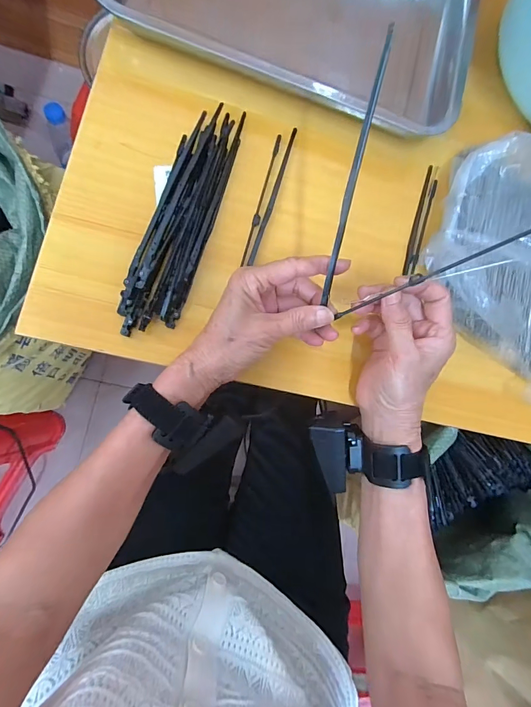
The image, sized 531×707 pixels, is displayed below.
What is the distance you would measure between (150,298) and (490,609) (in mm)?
673

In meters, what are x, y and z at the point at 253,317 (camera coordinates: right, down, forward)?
(-0.009, -0.027, 0.272)

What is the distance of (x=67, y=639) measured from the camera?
1.002 feet

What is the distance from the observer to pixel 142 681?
0.239 meters

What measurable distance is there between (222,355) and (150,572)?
25.2cm

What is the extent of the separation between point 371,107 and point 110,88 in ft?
0.817

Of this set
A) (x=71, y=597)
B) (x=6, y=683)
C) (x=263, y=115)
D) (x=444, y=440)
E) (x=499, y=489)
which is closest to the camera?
(x=6, y=683)

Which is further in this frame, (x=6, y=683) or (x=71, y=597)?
(x=71, y=597)

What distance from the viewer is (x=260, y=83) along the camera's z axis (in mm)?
356

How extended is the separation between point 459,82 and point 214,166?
0.814 feet

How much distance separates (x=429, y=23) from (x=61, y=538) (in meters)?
0.594

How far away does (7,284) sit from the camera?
0.389 m

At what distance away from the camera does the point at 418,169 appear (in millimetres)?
379

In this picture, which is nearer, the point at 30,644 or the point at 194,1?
the point at 30,644

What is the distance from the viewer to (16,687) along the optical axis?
216 millimetres

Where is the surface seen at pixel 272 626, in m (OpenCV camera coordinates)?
(0.007, 0.266, 0.356)

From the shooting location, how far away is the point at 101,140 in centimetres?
32.7

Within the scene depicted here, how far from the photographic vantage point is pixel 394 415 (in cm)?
28.7

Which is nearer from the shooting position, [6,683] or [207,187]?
[6,683]

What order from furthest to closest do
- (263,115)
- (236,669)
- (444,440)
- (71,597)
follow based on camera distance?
(444,440) → (263,115) → (236,669) → (71,597)

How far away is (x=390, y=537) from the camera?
29.4cm

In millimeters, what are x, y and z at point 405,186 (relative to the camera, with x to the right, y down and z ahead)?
(145, -173, 377)

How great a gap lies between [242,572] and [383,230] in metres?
0.380
